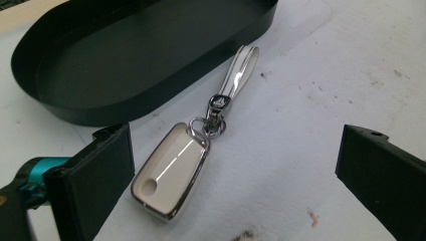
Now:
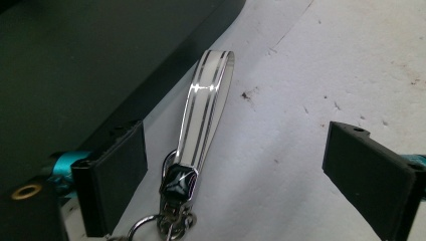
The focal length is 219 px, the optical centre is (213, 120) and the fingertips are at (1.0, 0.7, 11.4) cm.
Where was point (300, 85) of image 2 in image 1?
[298, 74]
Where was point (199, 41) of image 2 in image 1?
[238, 41]
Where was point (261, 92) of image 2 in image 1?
[273, 74]
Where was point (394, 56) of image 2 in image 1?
[362, 67]
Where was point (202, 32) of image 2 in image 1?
[241, 36]
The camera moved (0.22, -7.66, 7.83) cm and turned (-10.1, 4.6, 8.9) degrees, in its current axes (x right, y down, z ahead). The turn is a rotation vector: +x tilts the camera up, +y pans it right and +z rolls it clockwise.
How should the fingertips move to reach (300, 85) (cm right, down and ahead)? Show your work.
Same point in image 1: (298, 74)
Lens distortion: small
With the camera's turn undone = (298, 74) rotated by (10.1, -4.6, -8.9) degrees = (271, 22)
Shift in y = 22 − 85 = -63 px
Pixels from centre = 22 − 120 = -98 px
Depth = (focal length × move down − pixels from centre × move ahead) / shift = (219 × (-7.66) − (-98) × 7.83) / (-63) = (-1677.54 − (-767.34)) / (-63) = -910.2 / (-63) = 14.4 cm
Right of the camera = (x − centre x) × depth / focal length = (300 − 213) × 14.4 / 219 = 5.7 cm
Down from the camera = (y − centre y) × depth / focal length = (85 − 120) × 14.4 / 219 = -2.3 cm
From the fingertips = (right, down, depth) − fingertips = (5.7, -2.3, 14.4) − (1.0, 0.7, 11.4) = (4.7, -3.0, 3.0) cm
Would closing now pinch that exact spot? no
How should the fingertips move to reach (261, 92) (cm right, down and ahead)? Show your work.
Same point in image 1: (273, 74)
Lens distortion: small
With the camera's turn undone = (273, 74) rotated by (10.1, -4.6, -8.9) degrees = (246, 25)
Shift in y = 25 − 92 = -67 px
Pixels from centre = 25 − 120 = -95 px
Depth = (focal length × move down − pixels from centre × move ahead) / shift = (219 × (-7.66) − (-95) × 7.83) / (-67) = (-1677.54 − (-743.85)) / (-67) = -933.69 / (-67) = 13.9 cm
Right of the camera = (x − centre x) × depth / focal length = (261 − 213) × 13.9 / 219 = 3.0 cm
Down from the camera = (y − centre y) × depth / focal length = (92 − 120) × 13.9 / 219 = -1.8 cm
From the fingertips = (right, down, depth) − fingertips = (3.0, -1.8, 13.9) − (1.0, 0.7, 11.4) = (2.0, -2.5, 2.5) cm
Would closing now pinch that exact spot? no
